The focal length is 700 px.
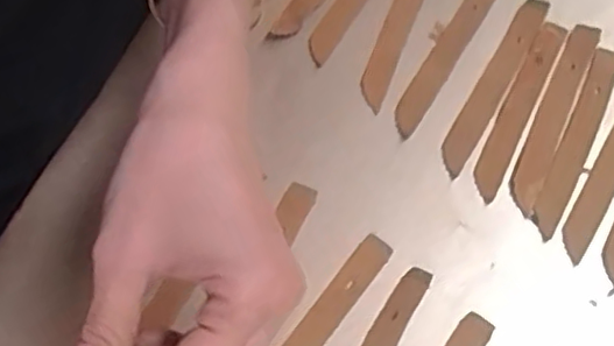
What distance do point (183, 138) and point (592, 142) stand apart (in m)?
0.253

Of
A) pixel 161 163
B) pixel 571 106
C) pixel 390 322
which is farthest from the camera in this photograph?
pixel 571 106

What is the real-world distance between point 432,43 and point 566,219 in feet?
0.434

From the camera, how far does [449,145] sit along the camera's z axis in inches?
15.70

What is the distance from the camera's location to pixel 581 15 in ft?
1.390

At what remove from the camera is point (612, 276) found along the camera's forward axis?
36.9 cm

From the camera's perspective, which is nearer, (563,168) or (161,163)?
(161,163)

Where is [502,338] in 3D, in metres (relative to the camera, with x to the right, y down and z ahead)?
(0.102, 0.086, 0.360)

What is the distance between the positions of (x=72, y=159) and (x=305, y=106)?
135 mm

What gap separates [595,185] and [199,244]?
0.249 meters

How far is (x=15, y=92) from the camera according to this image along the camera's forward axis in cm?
32.4

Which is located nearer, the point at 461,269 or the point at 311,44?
the point at 461,269

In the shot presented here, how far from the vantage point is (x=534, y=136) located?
1.302 feet

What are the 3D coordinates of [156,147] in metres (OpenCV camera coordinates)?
(-0.052, -0.009, 0.247)

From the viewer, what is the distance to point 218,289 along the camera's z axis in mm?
231

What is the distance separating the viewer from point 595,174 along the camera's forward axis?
38.9cm

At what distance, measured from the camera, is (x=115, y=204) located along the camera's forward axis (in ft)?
0.800

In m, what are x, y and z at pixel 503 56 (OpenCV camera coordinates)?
(0.119, -0.070, 0.416)

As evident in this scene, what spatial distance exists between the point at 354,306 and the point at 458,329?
0.182 feet

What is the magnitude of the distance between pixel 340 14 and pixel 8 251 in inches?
9.25

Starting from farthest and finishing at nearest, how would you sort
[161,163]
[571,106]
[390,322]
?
[571,106] → [390,322] → [161,163]

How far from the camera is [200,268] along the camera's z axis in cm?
23.5
